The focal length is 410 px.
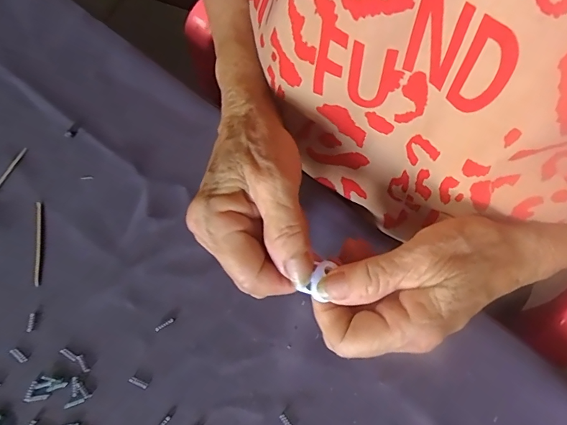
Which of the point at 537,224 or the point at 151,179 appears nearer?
the point at 537,224

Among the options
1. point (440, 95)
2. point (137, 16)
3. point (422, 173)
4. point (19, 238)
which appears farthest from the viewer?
point (137, 16)

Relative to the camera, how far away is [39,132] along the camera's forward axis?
332mm

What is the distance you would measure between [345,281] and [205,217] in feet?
0.256

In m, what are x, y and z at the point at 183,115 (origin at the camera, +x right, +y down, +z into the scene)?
(-0.079, -0.077, 0.336)

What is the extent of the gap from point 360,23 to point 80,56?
10.70 inches

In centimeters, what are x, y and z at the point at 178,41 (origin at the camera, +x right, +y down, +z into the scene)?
(-27.8, -46.0, 112.9)

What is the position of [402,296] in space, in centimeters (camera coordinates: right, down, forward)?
(5.9, 4.2, 20.0)

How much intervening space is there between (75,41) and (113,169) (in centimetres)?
12.7

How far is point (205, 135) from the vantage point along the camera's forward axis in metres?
0.328

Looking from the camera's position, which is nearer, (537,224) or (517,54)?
(517,54)

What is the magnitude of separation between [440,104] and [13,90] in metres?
0.327

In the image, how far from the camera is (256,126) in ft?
0.747

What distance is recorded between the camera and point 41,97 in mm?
345

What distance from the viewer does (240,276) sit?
0.212m

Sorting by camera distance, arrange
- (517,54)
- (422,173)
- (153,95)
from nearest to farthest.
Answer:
(517,54) < (422,173) < (153,95)

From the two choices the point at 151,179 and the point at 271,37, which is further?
the point at 151,179

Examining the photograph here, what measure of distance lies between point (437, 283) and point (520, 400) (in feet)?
0.421

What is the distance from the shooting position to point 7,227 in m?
0.302

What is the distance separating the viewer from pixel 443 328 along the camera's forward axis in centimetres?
18.9

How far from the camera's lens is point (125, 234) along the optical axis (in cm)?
29.9

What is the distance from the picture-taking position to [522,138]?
0.170 meters

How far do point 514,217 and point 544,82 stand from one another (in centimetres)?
7.8
